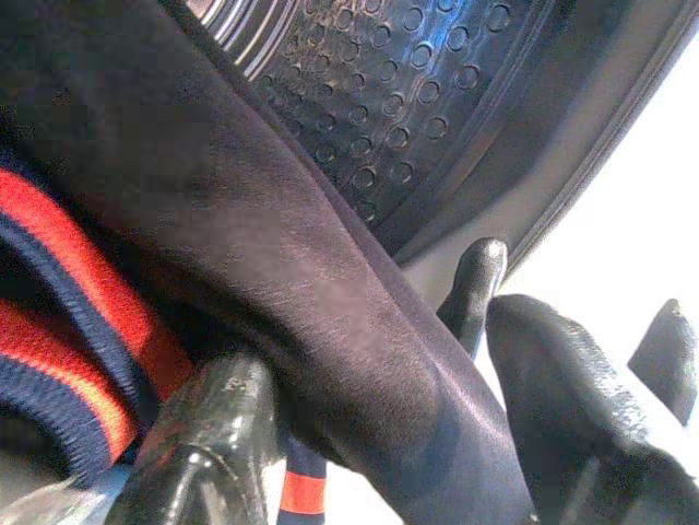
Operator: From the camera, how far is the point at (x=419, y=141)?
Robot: 383 mm
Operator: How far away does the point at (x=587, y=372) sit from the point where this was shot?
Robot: 64 mm
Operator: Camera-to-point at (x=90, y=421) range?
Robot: 73 mm
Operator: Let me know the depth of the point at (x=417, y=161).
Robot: 380 mm
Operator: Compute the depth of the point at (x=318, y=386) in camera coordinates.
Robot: 73 mm
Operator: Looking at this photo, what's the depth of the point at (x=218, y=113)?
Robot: 74 mm
